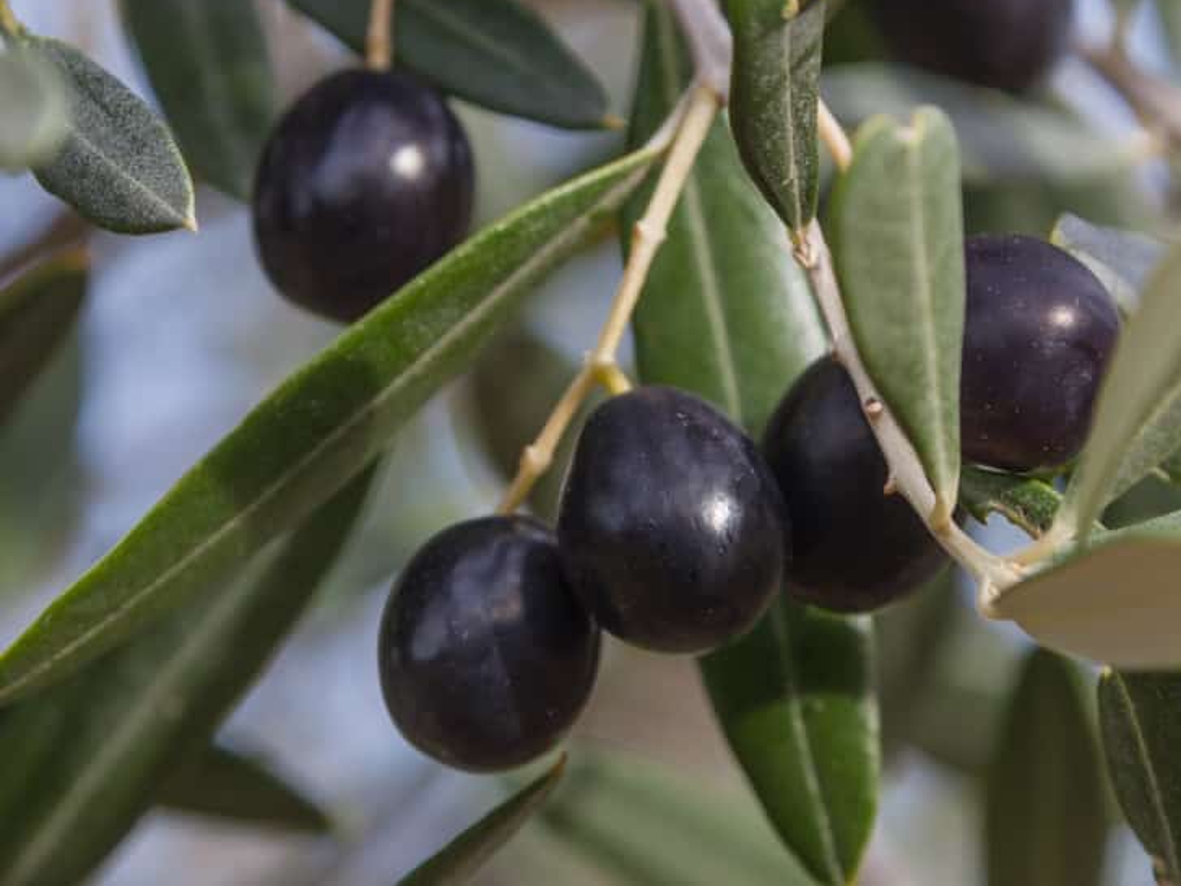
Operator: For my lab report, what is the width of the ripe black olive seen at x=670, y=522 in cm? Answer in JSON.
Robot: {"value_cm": 1.6}
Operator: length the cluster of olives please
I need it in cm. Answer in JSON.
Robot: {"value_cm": 6.0}
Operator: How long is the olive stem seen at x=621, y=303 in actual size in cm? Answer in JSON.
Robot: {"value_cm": 3.6}
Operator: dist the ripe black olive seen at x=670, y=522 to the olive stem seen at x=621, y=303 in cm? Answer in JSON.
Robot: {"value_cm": 1.9}
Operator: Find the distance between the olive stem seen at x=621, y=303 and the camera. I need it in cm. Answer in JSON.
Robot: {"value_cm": 21.7}
